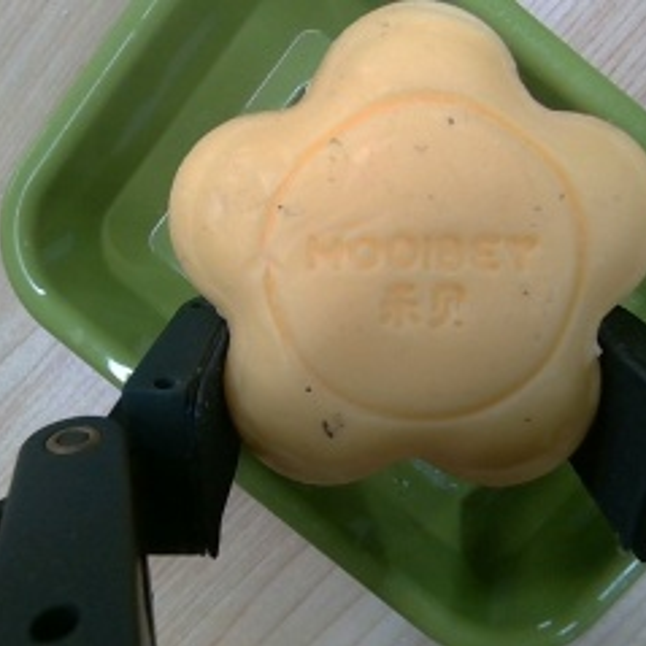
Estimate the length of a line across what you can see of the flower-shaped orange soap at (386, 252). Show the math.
Real span ≈ 5.5 cm
Endpoints: (226, 125), (592, 415)
Span in the image = √((592 − 226)² + (415 − 125)²) = 467 px
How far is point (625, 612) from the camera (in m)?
0.14
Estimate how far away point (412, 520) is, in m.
0.12
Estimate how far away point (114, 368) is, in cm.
9.8
